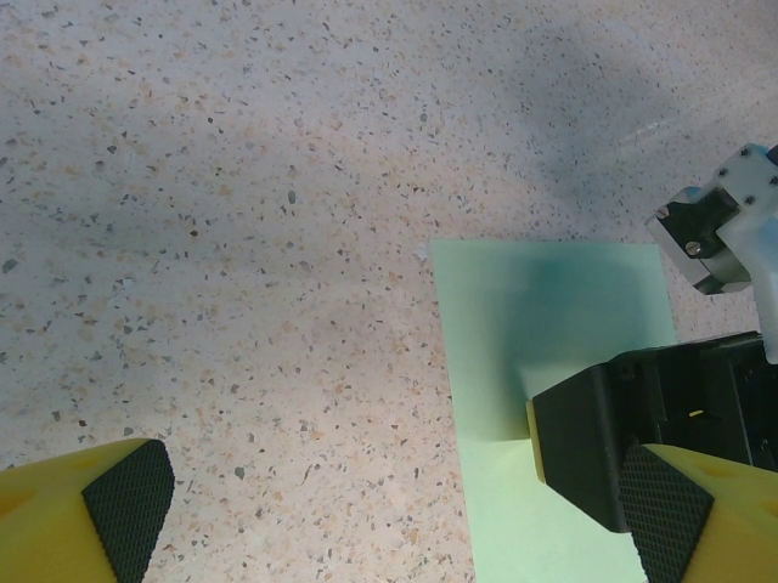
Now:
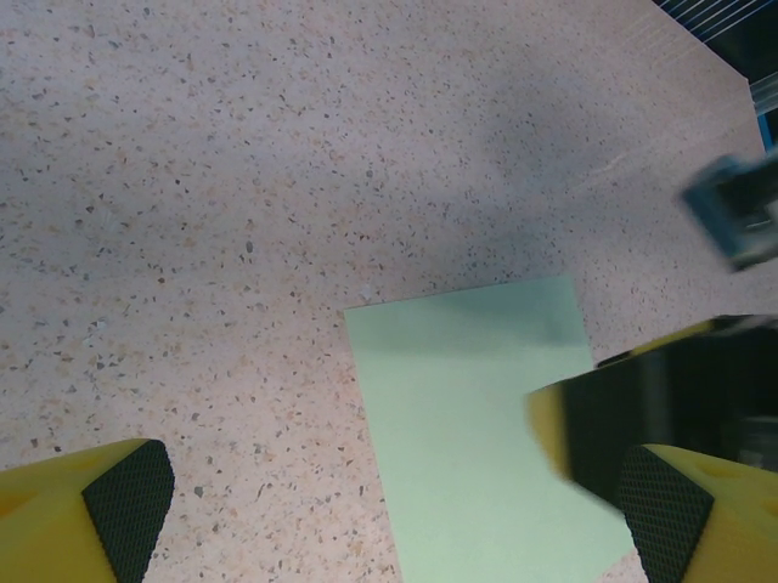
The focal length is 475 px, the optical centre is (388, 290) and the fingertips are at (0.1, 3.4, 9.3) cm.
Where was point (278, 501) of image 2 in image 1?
[327, 483]
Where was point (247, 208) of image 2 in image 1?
[289, 152]
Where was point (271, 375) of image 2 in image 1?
[318, 343]
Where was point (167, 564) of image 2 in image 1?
[206, 552]
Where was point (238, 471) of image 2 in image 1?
[283, 451]
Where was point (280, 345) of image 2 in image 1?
[327, 309]
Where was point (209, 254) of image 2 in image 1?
[247, 204]
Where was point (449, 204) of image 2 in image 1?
[509, 155]
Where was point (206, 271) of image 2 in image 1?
[243, 223]
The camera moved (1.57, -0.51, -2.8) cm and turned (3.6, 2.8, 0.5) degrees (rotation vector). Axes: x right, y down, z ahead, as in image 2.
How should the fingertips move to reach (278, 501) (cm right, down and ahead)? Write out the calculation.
Same point in image 1: (327, 483)
Lens distortion: small
Without the rotation = (327, 483) rotated by (-3.6, -2.8, -0.5) degrees = (303, 521)
Shift in x = 303 - 278 = 25 px
Pixels from centre = 303 - 388 = -85 px
Depth = (focal length * move right - pixels from centre * move ahead) / shift = (475 * 1.57 - (-85) * (-2.8)) / 25 = (745.75 - 238) / 25 = 507.75 / 25 = 20.3 cm
Right of the camera = (x - centre x) * depth / focal length = (278 - 388) * 20.3 / 475 = -4.7 cm
Down from the camera = (y - centre y) * depth / focal length = (501 - 290) * 20.3 / 475 = 9.0 cm
From the fingertips = (right, down, depth) - fingertips = (-4.7, 9.0, 20.3) - (0.1, 3.4, 9.3) = (-4.8, 5.6, 11.0) cm
Would closing now pinch that exact spot? no
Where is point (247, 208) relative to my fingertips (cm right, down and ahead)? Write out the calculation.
Same point in image 1: (289, 152)
Lens distortion: small
Without the rotation = (289, 152) rotated by (-3.6, -2.8, -0.5) degrees = (265, 183)
Shift in y = 183 - 208 = -25 px
Pixels from centre = 183 - 290 = -107 px
Depth = (focal length * move down - pixels from centre * move ahead) / shift = (475 * (-0.51) - (-107) * (-2.8)) / (-25) = (-242.25 - 299.6) / (-25) = -541.85 / (-25) = 21.7 cm
Right of the camera = (x - centre x) * depth / focal length = (247 - 388) * 21.7 / 475 = -6.4 cm
Down from the camera = (y - centre y) * depth / focal length = (208 - 290) * 21.7 / 475 = -3.7 cm
From the fingertips = (right, down, depth) - fingertips = (-6.4, -3.7, 21.7) - (0.1, 3.4, 9.3) = (-6.5, -7.1, 12.4) cm
Would closing now pinch that exact spot? no
